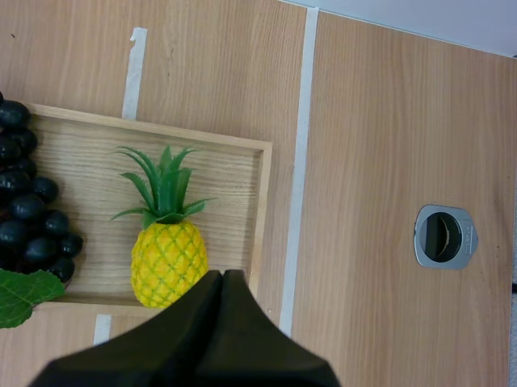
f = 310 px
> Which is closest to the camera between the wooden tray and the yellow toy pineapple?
yellow toy pineapple
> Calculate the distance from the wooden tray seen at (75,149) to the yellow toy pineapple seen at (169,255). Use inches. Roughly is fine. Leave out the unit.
5
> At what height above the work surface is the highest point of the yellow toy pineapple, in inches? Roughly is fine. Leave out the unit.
3
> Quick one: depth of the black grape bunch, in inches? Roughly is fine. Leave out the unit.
9
